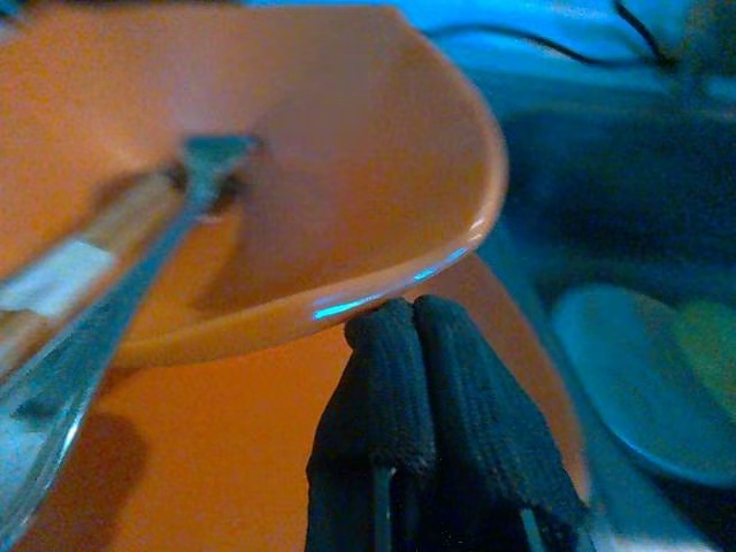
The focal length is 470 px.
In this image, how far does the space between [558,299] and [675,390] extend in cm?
11.5

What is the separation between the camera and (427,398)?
68 millimetres

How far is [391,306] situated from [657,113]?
410 mm

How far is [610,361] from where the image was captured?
380mm

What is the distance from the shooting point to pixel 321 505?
61 mm

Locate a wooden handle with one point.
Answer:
[104,269]

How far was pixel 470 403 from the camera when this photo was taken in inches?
2.57

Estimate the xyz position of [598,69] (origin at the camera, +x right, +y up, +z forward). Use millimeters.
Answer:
(203, 188, 411)

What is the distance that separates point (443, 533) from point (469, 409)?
0.052 feet

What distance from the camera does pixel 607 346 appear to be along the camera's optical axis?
389 millimetres

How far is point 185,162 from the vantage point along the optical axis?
0.616ft

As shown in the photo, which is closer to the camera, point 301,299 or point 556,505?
point 556,505

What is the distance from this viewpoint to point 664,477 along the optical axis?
316mm

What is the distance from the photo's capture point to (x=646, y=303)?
1.381 feet

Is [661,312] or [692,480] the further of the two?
[661,312]

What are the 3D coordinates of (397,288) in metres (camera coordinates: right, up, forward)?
(0.005, -0.002, 0.091)

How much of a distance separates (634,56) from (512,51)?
0.118 meters

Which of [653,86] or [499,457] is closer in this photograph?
[499,457]
